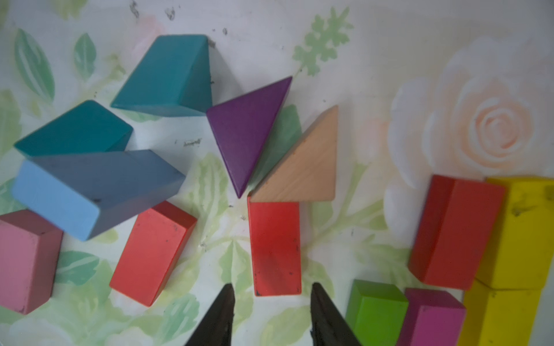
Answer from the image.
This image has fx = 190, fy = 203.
Q: closest to fingertips? the tan triangle located at (x=302, y=168) / the red brick located at (x=274, y=245)
Reply in plain English.
A: Closer one's the red brick.
